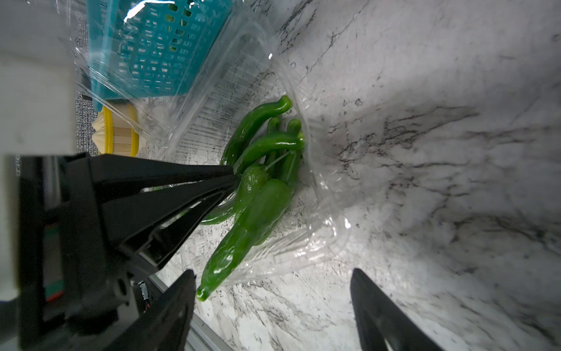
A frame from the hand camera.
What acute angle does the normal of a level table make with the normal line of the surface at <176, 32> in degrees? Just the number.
74

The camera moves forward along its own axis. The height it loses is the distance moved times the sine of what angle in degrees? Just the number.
49

